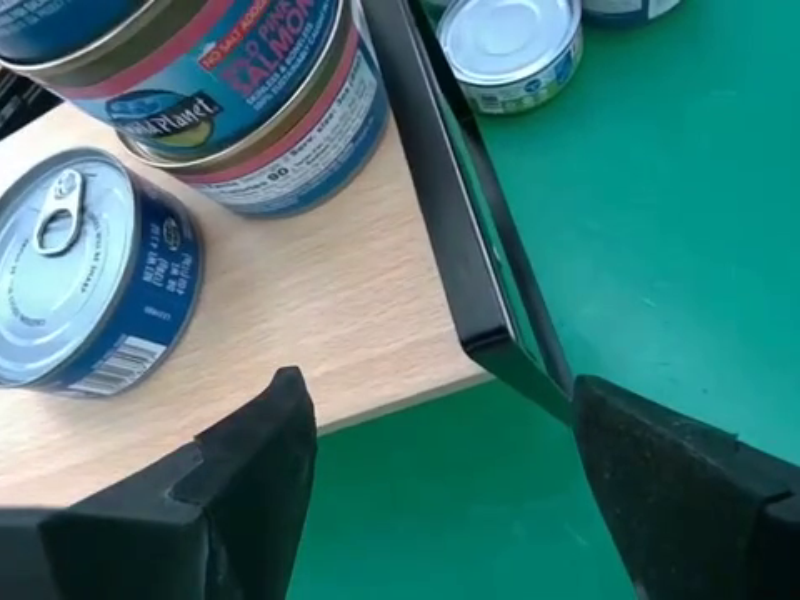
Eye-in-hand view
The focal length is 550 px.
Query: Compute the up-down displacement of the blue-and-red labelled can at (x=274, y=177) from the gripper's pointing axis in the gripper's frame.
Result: 34mm up
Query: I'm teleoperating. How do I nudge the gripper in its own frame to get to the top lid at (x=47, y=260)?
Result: 129mm to the left / 4mm up / 81mm forward
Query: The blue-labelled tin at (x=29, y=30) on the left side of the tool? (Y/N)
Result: Y
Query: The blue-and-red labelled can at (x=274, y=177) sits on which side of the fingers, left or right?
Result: left
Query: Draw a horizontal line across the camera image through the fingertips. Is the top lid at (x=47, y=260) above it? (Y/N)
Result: Y
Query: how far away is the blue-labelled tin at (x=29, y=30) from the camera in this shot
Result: around 105mm
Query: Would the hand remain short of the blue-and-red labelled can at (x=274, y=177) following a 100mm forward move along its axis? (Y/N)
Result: N
